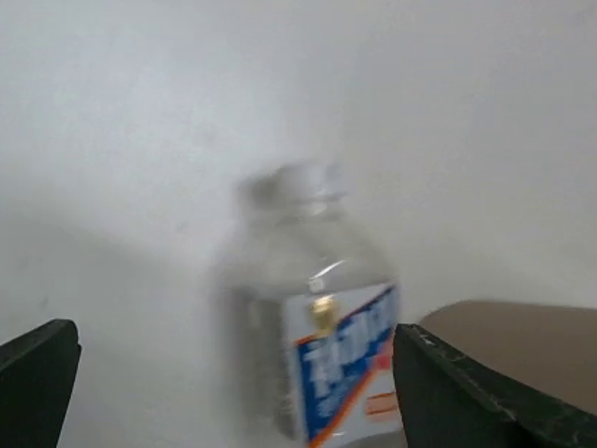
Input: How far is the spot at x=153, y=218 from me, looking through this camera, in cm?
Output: Depth: 27.2 cm.
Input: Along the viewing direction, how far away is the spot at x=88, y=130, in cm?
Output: Looks like 25.8 cm.
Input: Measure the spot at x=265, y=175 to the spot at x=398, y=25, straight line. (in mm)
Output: approx 117 mm
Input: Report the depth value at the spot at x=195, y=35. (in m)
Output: Looks like 0.280 m.
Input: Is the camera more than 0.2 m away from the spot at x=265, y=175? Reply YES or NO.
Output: YES.
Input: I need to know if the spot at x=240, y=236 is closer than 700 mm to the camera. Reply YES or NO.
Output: YES.
